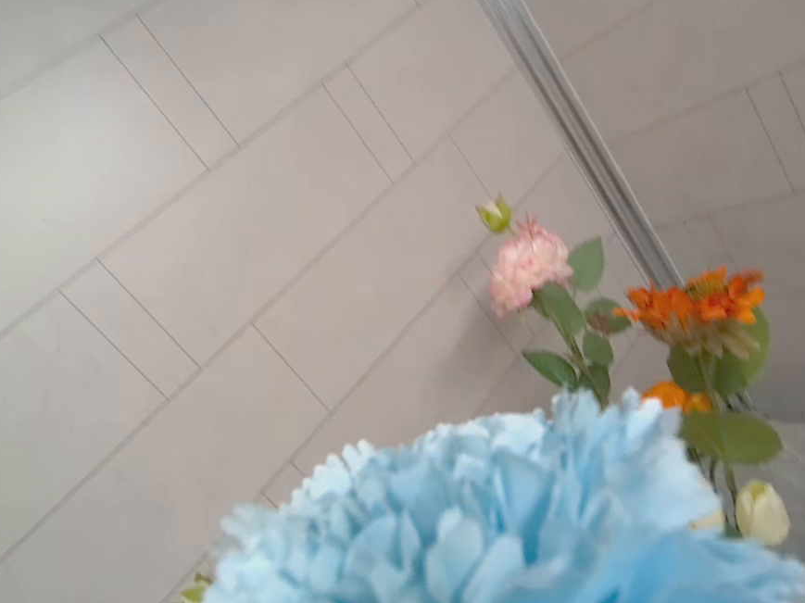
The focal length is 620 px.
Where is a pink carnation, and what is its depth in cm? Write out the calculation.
Position in the image: (533, 256)
Endpoints: (490, 285), (561, 241)
Size in the image = sqrt((561 - 490)**2 + (285 - 241)**2) = 84 px
Actual size ~ 6.9 cm
Depth = focal length * actual size / size in the image = 620 * 6.9 / 84 = 50.9 cm
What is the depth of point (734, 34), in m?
0.637
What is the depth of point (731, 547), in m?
0.075
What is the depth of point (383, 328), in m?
0.672
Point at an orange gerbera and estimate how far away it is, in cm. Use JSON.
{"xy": [699, 318], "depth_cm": 42.0}
